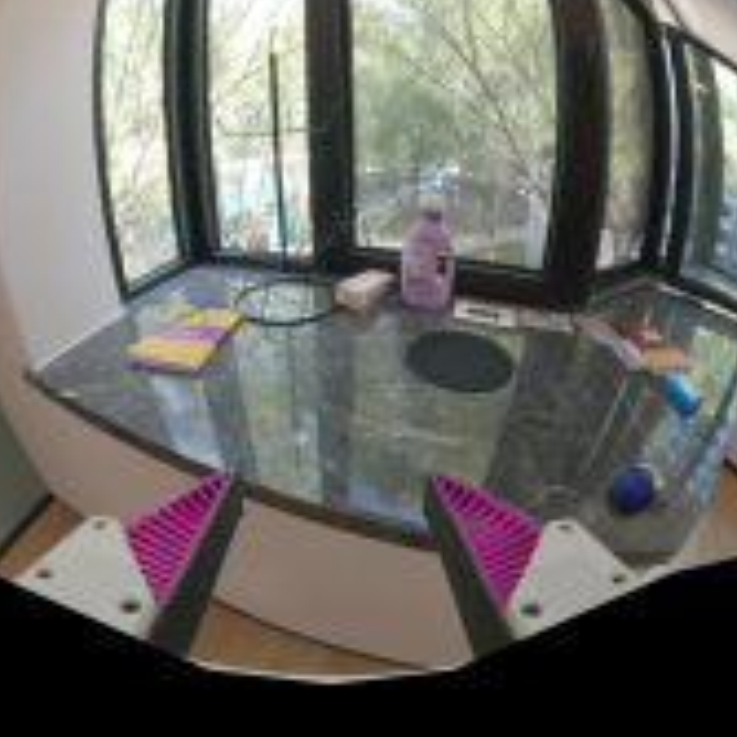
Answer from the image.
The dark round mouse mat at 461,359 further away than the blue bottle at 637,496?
yes
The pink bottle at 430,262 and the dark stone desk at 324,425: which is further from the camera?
The pink bottle is deeper.
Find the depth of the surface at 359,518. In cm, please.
Roughly 44.5 cm from the viewpoint.
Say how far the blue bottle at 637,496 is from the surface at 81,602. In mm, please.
Just about 579 mm.
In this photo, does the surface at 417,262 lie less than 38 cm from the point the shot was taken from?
no
